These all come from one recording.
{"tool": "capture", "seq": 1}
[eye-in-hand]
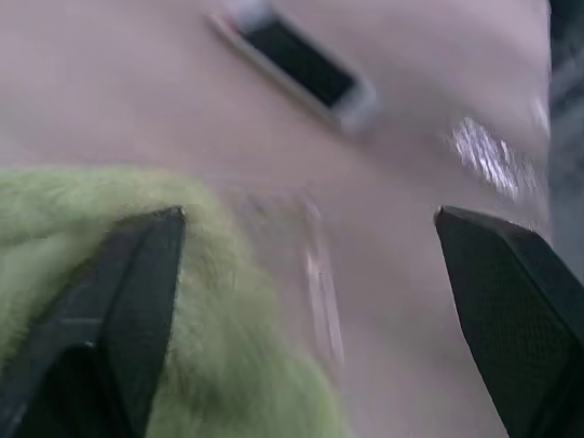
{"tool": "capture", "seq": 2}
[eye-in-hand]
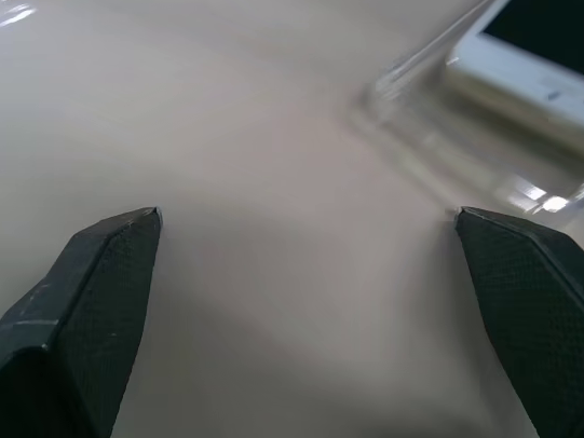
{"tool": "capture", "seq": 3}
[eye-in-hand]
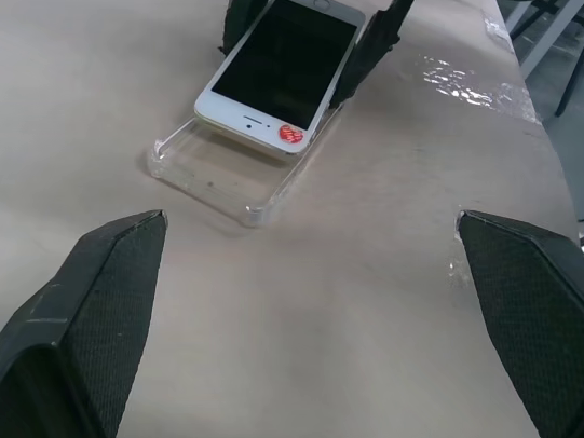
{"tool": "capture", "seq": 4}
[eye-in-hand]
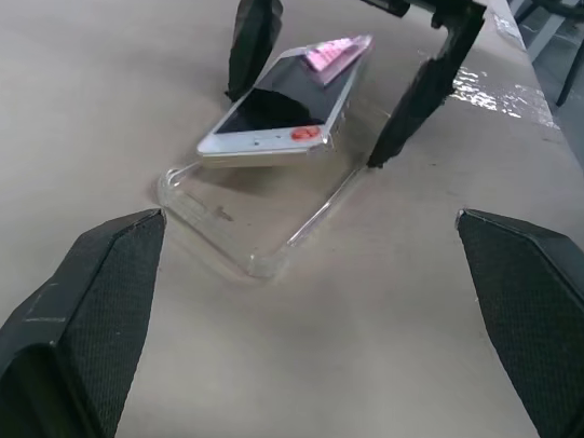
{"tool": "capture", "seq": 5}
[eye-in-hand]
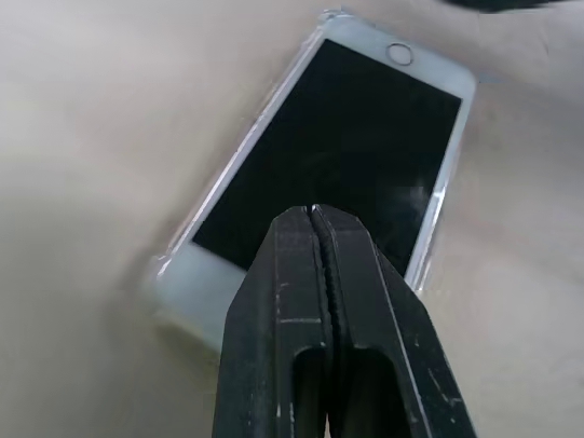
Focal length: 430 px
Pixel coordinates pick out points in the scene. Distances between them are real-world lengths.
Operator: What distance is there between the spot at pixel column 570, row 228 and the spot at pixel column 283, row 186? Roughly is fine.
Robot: About 9 cm
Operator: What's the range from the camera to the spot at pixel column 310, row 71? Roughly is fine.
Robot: About 13 cm
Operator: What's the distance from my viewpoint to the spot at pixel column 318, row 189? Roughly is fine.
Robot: About 11 cm
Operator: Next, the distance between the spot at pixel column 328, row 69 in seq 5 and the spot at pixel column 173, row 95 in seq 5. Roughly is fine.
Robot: About 5 cm
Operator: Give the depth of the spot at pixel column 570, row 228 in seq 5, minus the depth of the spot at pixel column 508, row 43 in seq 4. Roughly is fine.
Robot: -18 cm
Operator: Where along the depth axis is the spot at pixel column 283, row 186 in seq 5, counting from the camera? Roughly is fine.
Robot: About 11 cm
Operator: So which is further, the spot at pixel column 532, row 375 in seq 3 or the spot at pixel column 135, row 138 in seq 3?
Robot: The spot at pixel column 135, row 138 in seq 3
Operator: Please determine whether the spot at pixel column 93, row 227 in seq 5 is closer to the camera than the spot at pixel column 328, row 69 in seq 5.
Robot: Yes
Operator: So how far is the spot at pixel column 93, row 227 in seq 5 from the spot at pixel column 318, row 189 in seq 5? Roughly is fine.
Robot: About 6 cm
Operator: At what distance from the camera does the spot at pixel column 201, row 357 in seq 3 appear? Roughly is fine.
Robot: About 13 cm
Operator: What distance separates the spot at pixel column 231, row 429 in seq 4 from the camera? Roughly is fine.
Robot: About 12 cm
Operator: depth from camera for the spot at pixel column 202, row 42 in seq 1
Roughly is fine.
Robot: About 24 cm
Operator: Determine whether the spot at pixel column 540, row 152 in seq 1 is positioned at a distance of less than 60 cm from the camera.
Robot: Yes
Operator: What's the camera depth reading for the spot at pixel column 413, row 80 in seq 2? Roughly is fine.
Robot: About 12 cm
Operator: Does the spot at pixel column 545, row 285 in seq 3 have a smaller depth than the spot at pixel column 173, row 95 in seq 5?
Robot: Yes
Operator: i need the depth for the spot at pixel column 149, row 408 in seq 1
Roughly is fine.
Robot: About 7 cm
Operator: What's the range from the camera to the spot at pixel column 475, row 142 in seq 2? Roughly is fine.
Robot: About 11 cm
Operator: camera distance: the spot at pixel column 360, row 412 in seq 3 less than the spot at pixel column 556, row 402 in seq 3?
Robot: No
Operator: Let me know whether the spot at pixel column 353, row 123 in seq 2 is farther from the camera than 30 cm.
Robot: No
